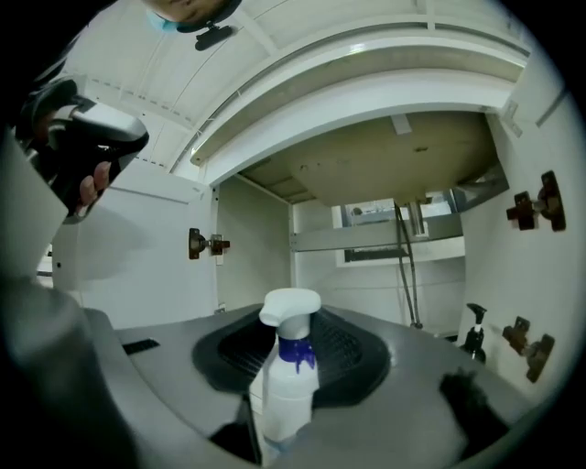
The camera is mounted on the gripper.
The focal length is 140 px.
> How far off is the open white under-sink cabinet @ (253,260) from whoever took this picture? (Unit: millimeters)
The camera is separated from the open white under-sink cabinet @ (253,260) by 409 millimetres.
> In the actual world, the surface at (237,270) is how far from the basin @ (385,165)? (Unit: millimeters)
The 3D distance between the surface at (237,270) and the basin @ (385,165) comes to 417 millimetres.
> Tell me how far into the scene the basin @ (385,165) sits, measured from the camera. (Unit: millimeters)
Looking through the camera, the basin @ (385,165) is about 211 millimetres away.
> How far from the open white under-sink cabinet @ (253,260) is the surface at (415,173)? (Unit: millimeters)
Measured point to point, the surface at (415,173) and the open white under-sink cabinet @ (253,260) are 469 millimetres apart.
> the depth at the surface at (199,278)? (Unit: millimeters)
Seen from the camera, the surface at (199,278) lies at a depth of 236 millimetres.
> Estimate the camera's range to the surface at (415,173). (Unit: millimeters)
Seen from the camera, the surface at (415,173) lies at a depth of 216 millimetres.
